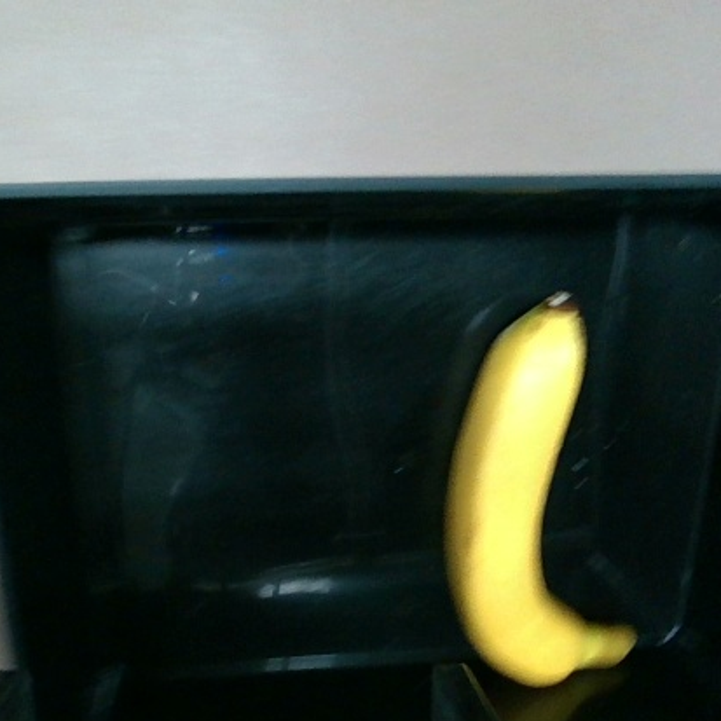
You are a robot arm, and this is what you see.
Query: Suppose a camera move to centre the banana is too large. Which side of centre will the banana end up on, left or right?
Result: Left.
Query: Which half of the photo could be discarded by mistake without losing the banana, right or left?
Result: Left.
